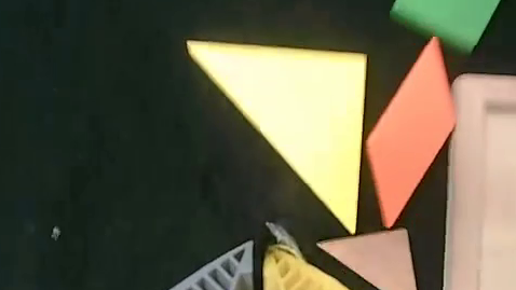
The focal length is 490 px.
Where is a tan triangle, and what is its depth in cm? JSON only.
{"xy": [381, 263], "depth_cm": 18.4}
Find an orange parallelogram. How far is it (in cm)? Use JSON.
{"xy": [411, 132], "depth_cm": 18.1}
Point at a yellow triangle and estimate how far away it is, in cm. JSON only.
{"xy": [295, 114], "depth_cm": 18.3}
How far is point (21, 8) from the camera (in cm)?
18.6
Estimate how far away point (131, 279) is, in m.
0.185
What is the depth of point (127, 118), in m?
0.186
